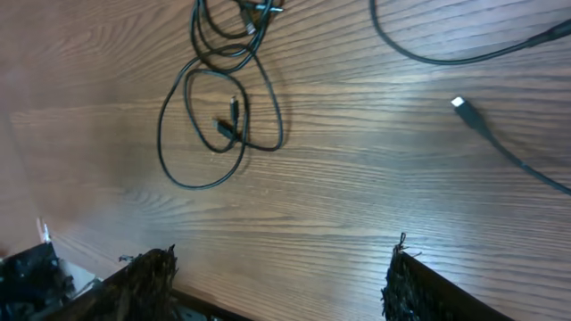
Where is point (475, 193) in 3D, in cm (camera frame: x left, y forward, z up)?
(-17.6, 26.2, -3.2)

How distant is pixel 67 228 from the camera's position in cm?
76.0

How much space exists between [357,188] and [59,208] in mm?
795

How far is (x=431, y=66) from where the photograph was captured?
25.3 cm

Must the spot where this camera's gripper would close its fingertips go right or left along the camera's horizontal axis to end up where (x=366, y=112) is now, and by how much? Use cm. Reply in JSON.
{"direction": "right", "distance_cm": 8.4}

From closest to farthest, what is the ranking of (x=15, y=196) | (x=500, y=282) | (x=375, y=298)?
(x=500, y=282) → (x=375, y=298) → (x=15, y=196)

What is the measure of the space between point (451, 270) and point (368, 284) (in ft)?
0.313

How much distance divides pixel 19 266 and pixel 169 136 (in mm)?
4050

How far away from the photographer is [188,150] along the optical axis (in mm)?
439

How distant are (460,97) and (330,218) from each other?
0.187 metres

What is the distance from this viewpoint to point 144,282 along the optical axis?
7.5cm

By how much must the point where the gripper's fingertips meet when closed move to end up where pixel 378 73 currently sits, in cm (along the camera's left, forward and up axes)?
(-9.2, 18.2, 11.7)

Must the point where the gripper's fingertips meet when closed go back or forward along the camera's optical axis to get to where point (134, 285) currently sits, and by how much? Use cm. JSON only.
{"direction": "back", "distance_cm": 2.5}

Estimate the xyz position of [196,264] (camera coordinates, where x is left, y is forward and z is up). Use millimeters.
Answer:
(152, 511, -186)

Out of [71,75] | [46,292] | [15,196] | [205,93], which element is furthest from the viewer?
[46,292]

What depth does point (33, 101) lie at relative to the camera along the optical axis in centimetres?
65.8

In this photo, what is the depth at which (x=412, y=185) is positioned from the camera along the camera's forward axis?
0.289 meters

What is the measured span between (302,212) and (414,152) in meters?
0.153

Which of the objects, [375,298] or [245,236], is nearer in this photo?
[375,298]

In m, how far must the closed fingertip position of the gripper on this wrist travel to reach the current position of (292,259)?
0.319

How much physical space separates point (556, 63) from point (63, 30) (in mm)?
693

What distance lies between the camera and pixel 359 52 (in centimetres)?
28.0

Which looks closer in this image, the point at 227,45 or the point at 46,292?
the point at 227,45

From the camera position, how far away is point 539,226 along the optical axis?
0.245 m

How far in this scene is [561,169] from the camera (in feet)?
0.749

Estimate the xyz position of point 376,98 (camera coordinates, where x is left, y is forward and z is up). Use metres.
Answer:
(-0.092, 0.284, 0.060)

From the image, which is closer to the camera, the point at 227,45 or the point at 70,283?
the point at 227,45
